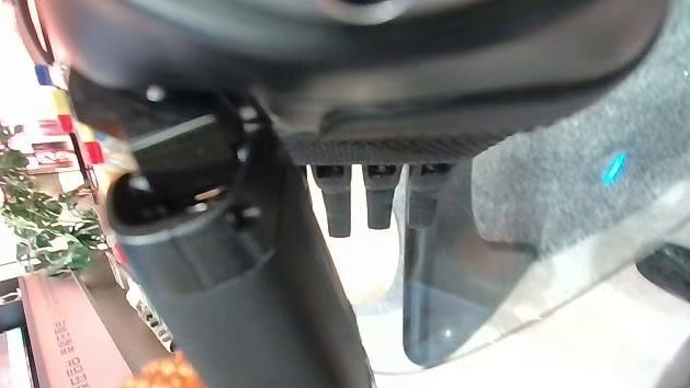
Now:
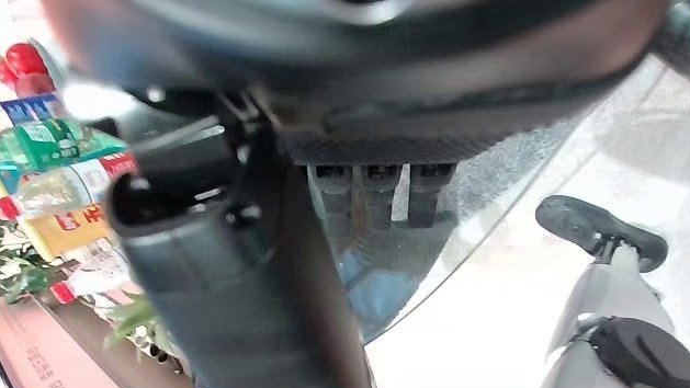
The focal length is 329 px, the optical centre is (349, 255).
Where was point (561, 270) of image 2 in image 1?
[658, 318]
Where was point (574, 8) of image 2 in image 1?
on the gripper
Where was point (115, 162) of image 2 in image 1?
hidden
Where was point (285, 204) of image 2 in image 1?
on the gripper
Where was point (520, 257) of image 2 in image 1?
[609, 296]
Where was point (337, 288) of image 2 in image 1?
on the gripper
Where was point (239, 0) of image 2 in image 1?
on the gripper
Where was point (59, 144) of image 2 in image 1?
hidden
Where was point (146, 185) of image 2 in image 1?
on the gripper
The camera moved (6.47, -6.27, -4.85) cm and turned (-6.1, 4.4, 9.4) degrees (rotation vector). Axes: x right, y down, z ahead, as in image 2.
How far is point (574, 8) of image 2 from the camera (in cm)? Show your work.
In image 1: it moves with the camera, so can't triangulate
Depth by eye: about 3.9 cm
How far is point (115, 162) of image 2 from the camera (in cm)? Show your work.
In image 1: hidden, so can't triangulate
Depth by eye: about 46.5 cm
